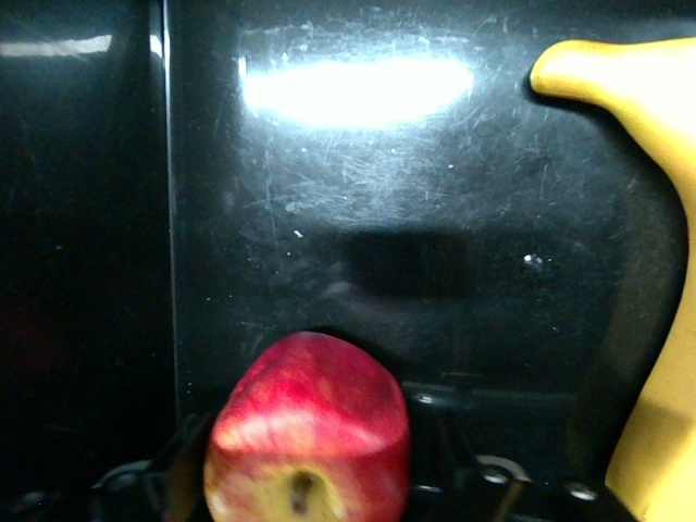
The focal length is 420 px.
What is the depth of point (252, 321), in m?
0.183
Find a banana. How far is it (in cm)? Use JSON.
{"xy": [644, 82], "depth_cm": 12.8}
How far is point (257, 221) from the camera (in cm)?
17.3
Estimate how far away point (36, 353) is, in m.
0.118
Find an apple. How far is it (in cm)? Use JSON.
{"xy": [310, 439], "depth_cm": 11.7}
